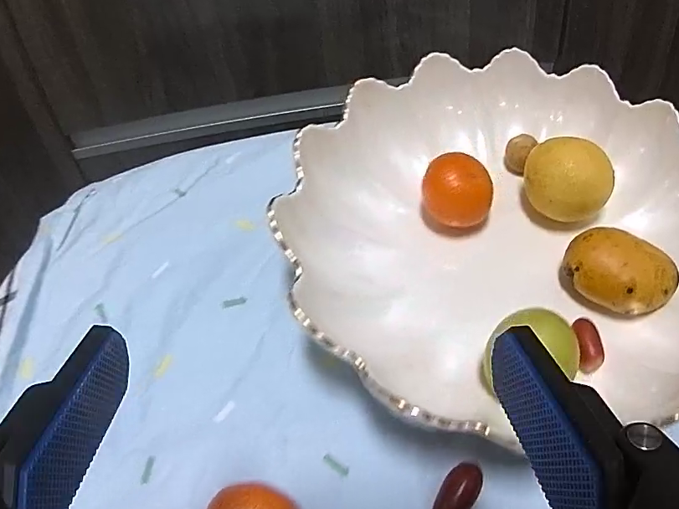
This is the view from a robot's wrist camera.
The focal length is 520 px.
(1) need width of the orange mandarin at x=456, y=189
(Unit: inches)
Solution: 1.7in
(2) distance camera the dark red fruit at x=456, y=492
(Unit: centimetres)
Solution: 20.0cm
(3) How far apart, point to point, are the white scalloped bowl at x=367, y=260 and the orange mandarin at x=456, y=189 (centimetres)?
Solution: 6.9cm
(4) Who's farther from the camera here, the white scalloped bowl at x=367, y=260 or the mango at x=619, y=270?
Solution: the white scalloped bowl
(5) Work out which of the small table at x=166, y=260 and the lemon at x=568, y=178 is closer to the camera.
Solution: the lemon
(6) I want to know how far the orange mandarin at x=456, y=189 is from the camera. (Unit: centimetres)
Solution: 30.0cm
